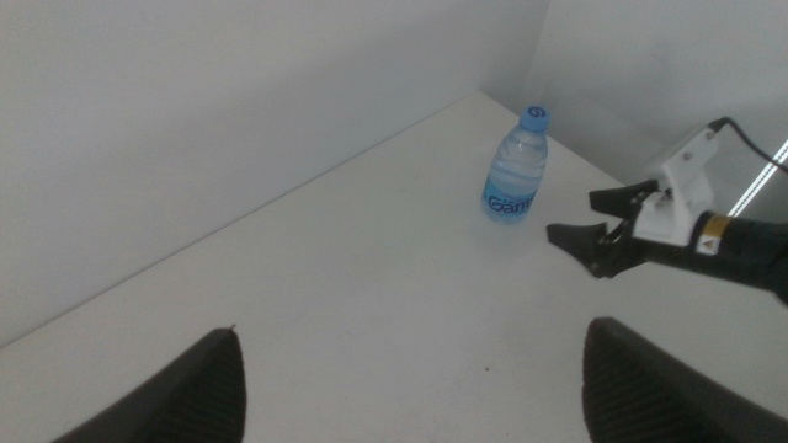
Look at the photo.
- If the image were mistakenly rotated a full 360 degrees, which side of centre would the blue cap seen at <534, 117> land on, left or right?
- Right
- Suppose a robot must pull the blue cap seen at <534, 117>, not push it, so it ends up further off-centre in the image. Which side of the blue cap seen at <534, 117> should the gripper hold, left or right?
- Right
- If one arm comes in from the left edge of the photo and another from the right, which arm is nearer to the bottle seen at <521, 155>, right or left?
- Right
